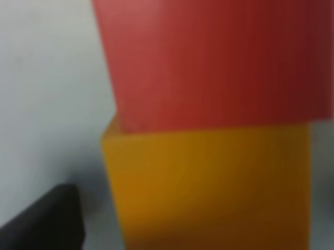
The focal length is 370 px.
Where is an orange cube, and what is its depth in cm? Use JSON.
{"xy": [206, 188], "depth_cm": 8.9}
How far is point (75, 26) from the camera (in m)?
0.11
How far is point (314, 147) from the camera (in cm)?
12.2
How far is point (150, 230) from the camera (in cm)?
9.4
